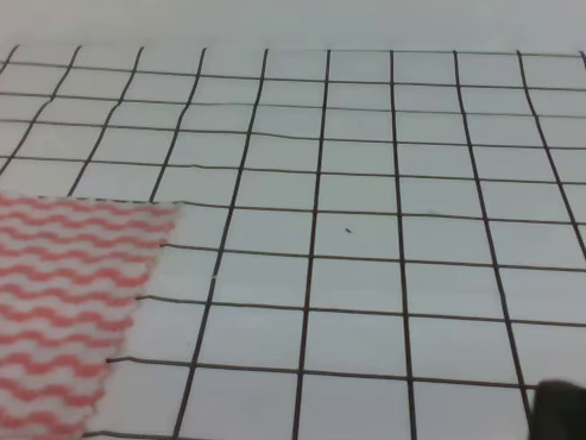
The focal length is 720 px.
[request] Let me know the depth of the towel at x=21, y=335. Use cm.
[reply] The towel at x=21, y=335 sits 32.7 centimeters from the camera.
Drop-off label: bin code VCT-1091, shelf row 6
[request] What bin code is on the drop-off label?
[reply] The bin code is VCT-1091.
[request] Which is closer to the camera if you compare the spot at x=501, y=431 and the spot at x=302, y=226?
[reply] Of the spot at x=302, y=226 and the spot at x=501, y=431, the one nearer the lens is the spot at x=501, y=431.
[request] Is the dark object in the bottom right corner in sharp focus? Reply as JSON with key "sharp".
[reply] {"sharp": false}
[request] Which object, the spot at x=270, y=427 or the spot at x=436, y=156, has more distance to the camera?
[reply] Between the spot at x=270, y=427 and the spot at x=436, y=156, the more distant from the lens is the spot at x=436, y=156.
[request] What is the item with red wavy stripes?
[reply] A piece of cloth
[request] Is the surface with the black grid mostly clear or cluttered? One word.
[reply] Clear
